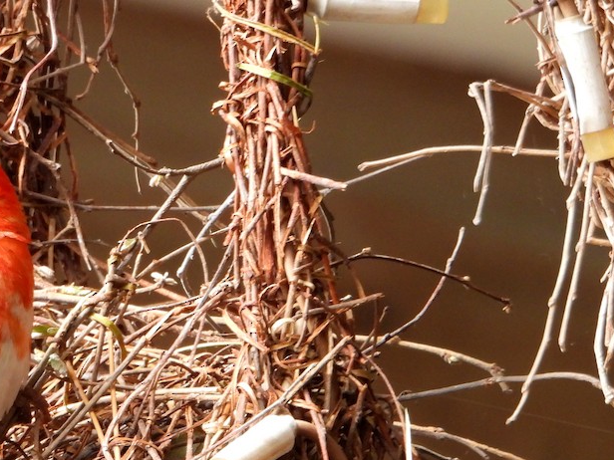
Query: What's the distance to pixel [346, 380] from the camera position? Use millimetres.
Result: 401 millimetres
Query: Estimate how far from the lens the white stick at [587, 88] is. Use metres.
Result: 0.388 metres
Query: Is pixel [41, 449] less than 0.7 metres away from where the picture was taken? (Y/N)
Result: Y
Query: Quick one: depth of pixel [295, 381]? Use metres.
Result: 0.394 metres
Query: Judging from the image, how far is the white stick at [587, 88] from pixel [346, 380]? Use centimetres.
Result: 7.6 centimetres
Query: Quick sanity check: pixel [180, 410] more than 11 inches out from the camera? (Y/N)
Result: Y
